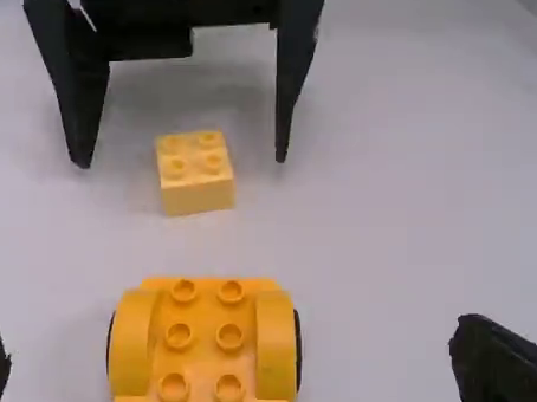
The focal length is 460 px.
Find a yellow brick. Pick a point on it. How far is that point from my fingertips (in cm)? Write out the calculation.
Where the fingertips would meet: pixel (230, 342), depth ≈ 9.5 cm
Yellow brick: pixel (215, 338), depth ≈ 14.3 cm
Ahead = object depth - fingertip depth = 14.3 - 9.5 = 4.8 cm
Right of the fingertips ≈ -0.4 cm
Down from the fingertips ≈ 1.6 cm
Total distance = sqrt(ahead^2 + right^2 + down^2) = sqrt(4.8^2 + (-0.4)^2 + 1.6^2) = 5.1 cm
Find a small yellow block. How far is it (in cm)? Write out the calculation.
Location: (195, 169)
Edge pixels: (191, 133), (200, 212)
Size in pixels = sqrt((200 - 191)^2 + (212 - 133)^2) = 80 px
True size ≈ 3.9 cm
Distance from the camera = focal length * true size / size in pixels = 460 * 3.9 / 80 = 22.4 cm
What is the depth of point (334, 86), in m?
0.287
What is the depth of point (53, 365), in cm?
16.4
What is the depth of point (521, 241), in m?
0.201
